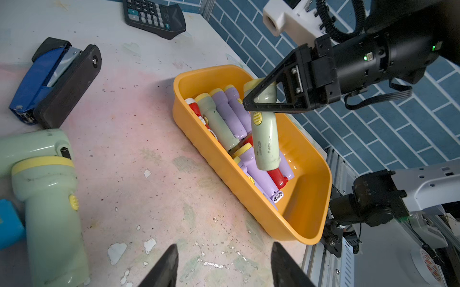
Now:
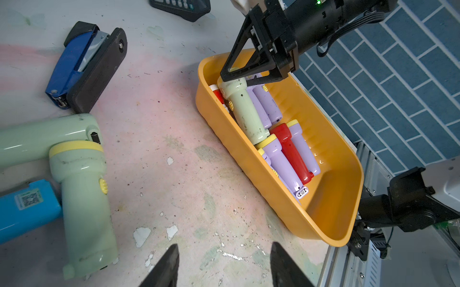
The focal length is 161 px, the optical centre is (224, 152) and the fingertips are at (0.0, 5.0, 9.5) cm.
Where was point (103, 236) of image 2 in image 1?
[73, 256]
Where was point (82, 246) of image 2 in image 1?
[50, 268]
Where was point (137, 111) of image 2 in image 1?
[112, 125]
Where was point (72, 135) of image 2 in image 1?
[39, 151]
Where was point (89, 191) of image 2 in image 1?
[58, 209]
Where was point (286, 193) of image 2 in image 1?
[261, 197]
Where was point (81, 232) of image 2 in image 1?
[48, 252]
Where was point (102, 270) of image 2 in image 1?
out of view
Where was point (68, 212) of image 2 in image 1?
[33, 232]
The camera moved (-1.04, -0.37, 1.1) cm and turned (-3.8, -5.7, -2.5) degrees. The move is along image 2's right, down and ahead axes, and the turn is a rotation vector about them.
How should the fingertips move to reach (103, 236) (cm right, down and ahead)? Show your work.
Same point in image 1: (73, 256)
Lens distortion: small
With the camera's turn undone = (73, 256) rotated by (3.8, 5.7, 2.5) degrees = (102, 228)
Parallax in y = 228 - 236 = -8 px, too small to triangulate
Estimated depth: about 15.4 cm
Right of the camera: about -11.6 cm
Down from the camera: about 7.5 cm
From the fingertips = (right, down, depth) - fingertips = (-11.6, 7.5, 15.4) - (0.0, 5.0, 9.5) = (-11.6, 2.5, 5.9) cm
Between the fingers? no
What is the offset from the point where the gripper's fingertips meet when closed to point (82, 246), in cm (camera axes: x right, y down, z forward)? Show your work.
Same point in image 1: (50, 268)
Lens distortion: small
With the camera's turn undone = (50, 268) rotated by (3.8, 5.7, 2.5) degrees = (83, 237)
Parallax in y = 237 - 246 = -9 px, too small to triangulate
Estimated depth: about 14.3 cm
Right of the camera: about -12.7 cm
Down from the camera: about 7.8 cm
From the fingertips = (right, down, depth) - fingertips = (-12.7, 7.8, 14.3) - (0.0, 5.0, 9.5) = (-12.7, 2.8, 4.8) cm
Between the fingers? no
